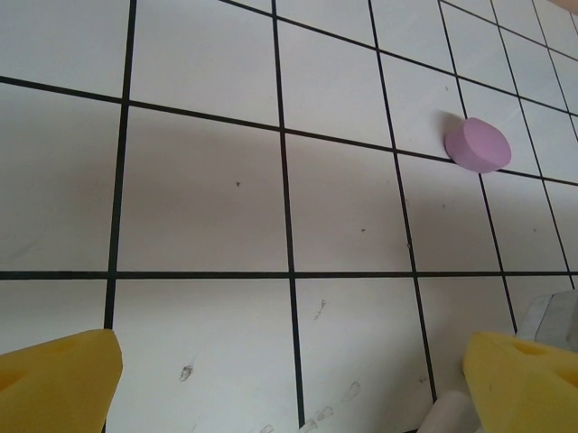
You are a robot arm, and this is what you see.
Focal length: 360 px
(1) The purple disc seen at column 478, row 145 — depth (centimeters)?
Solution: 30.2 cm.
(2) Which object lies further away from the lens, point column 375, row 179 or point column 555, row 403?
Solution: Point column 375, row 179.
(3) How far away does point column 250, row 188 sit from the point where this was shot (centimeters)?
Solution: 22.4 cm.
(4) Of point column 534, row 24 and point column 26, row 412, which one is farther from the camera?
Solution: Point column 534, row 24.
